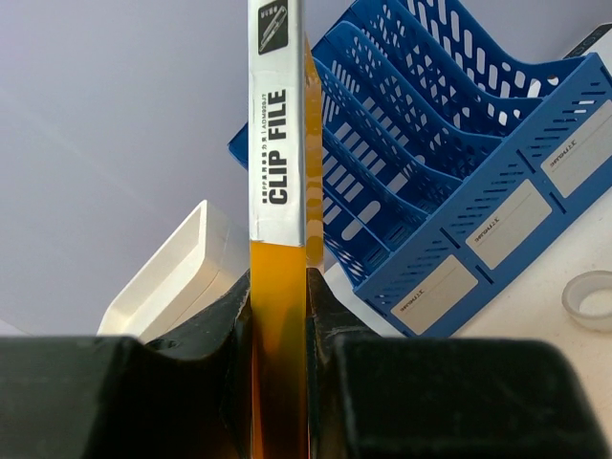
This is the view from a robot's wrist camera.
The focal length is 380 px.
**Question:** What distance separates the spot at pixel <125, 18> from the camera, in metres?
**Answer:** 0.575 m

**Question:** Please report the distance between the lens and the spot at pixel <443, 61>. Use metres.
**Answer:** 0.441 m

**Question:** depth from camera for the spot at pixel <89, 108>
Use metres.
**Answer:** 0.622 m

